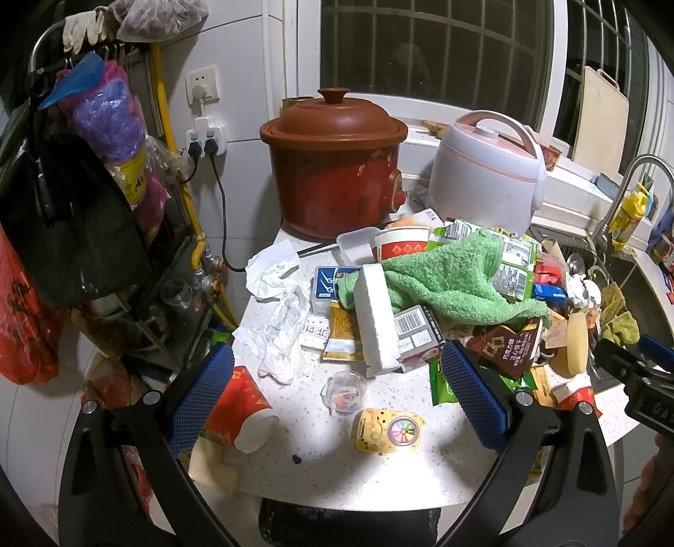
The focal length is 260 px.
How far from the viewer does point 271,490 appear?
0.580ft

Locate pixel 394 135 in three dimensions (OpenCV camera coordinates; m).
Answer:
(0.076, -0.190, 0.315)

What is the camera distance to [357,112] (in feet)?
1.02

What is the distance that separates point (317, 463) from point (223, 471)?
96mm

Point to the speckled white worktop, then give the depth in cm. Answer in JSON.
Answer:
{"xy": [379, 471], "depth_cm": 19.4}

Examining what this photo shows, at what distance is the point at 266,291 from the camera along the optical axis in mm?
330

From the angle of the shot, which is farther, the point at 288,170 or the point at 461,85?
the point at 461,85

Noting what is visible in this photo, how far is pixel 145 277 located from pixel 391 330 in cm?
35.5

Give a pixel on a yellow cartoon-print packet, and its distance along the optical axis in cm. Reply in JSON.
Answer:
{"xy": [388, 431], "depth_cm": 21.1}

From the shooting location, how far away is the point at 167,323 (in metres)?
0.76

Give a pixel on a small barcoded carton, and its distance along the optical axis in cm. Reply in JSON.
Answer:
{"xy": [415, 333], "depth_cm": 24.7}

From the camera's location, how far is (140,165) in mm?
291

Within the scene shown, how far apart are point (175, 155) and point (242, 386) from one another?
1.804ft

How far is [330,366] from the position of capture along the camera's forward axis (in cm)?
28.0

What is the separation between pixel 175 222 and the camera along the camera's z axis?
0.64 meters

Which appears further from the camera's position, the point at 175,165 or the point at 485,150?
the point at 175,165

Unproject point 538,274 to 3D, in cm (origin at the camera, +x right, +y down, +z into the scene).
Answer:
(32.7, 0.0, 33.1)

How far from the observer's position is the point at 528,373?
0.755 ft

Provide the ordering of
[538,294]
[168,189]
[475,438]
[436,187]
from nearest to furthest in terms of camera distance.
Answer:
[475,438]
[538,294]
[436,187]
[168,189]

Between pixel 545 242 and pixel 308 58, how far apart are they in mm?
704
